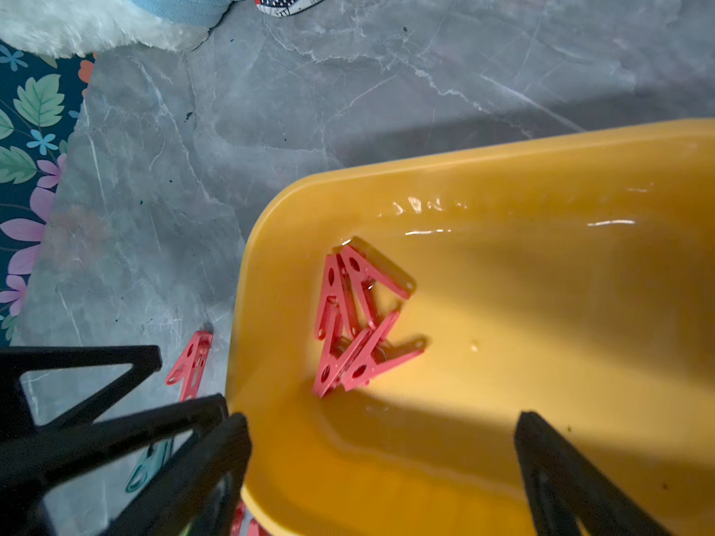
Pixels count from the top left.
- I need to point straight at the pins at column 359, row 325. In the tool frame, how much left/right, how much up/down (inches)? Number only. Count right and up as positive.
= -0.4, -1.7
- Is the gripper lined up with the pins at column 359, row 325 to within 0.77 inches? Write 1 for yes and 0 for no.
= 0
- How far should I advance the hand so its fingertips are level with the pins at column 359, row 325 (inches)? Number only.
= 4.0
